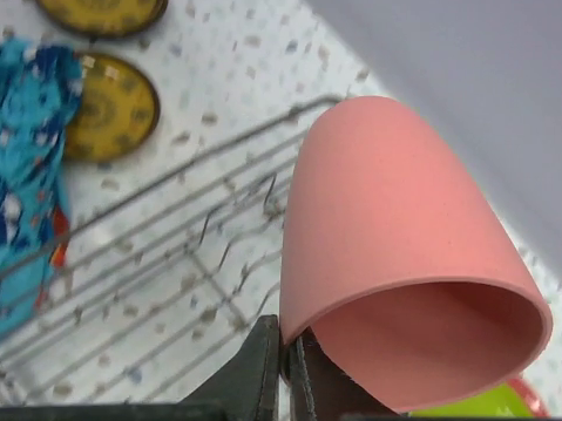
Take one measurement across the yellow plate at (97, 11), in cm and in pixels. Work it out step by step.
Real span: about 14.0 cm
Opposite edges: (43, 11), (164, 11)
Span in pixels = 164 - 43 = 121 px
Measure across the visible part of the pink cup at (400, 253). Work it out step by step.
Real span: about 6.7 cm
Opposite edges: (280, 324), (487, 204)
Span in pixels = sqrt((487 - 280)^2 + (324 - 204)^2) = 239 px
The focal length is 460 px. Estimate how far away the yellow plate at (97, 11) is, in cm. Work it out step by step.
Depth = focal length * real span / span in pixels = 460 * 14.0 / 121 = 53.2 cm
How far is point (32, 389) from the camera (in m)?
0.403
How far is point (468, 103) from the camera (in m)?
0.582
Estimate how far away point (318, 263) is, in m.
0.120
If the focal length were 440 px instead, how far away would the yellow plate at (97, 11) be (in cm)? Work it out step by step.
Depth = focal length * real span / span in pixels = 440 * 14.0 / 121 = 50.9 cm
